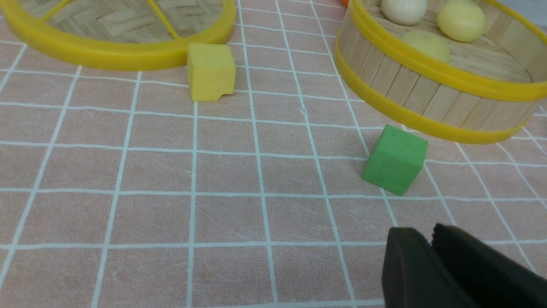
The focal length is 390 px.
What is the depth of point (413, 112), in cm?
37.9
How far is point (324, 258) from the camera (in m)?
0.27
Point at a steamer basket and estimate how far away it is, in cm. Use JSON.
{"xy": [466, 101], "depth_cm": 35.3}
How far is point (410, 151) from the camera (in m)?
0.30
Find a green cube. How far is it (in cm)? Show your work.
Position in the image: (394, 166)
Edges: (383, 188), (409, 132)
Apparent span = √((409 - 383)² + (188 - 132)²) = 62 px
Actual span ≈ 5.0 cm
Depth = focal length · actual span / apparent span = 390 · 5.0 / 62 = 31.5 cm
